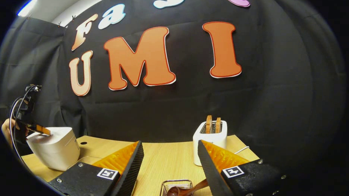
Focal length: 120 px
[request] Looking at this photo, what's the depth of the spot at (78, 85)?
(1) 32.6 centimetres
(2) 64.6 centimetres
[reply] 2
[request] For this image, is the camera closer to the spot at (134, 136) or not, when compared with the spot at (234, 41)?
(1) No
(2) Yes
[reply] 1
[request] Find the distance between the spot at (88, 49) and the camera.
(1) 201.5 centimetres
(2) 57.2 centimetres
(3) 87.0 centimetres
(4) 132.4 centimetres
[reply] 2
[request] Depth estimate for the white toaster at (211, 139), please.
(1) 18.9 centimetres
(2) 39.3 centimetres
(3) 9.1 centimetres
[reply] 2
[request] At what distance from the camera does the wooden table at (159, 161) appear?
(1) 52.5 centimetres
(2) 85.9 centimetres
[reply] 1
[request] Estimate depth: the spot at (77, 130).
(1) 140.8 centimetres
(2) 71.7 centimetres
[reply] 2
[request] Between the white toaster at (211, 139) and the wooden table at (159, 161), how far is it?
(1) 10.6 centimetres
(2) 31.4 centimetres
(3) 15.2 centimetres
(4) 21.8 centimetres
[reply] 2
